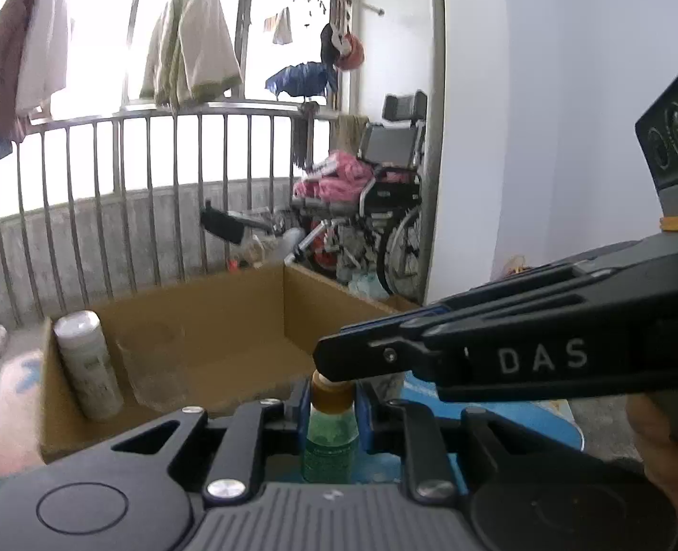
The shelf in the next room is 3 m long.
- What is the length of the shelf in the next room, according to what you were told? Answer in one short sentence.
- The shelf in the next room is 3 m long.
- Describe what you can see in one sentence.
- A black gripper holds the top of a green bottle in front of an open cardboard box with a can and a clear cup in it, while another black device marked DAS reaches in from the right and a wheelchair and hanging clothes are by a railing behind.
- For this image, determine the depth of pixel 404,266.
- I'd estimate 1.79 metres.
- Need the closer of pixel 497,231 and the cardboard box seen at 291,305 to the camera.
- Should be the cardboard box seen at 291,305.
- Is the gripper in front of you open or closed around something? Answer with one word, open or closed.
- Closed
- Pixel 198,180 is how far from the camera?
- Approximately 1.84 metres.
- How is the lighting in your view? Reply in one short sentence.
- Bright daylight comes from behind the railing, washing out the background there.
